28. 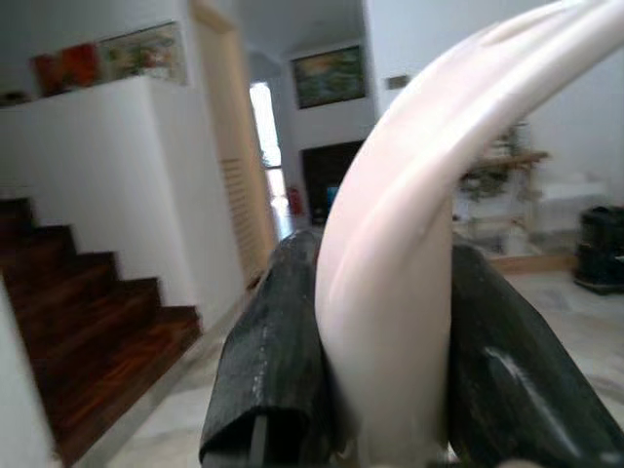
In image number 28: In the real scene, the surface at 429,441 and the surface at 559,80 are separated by 7 centimetres, point to point.
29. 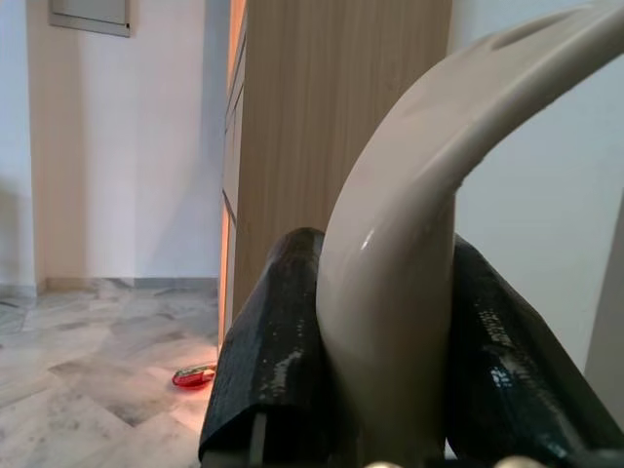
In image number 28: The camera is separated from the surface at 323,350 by 6 centimetres.
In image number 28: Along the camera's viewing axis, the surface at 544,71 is 7 centimetres out.
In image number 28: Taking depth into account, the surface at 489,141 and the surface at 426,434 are 5 centimetres apart.
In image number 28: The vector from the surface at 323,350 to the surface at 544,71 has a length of 6 centimetres.
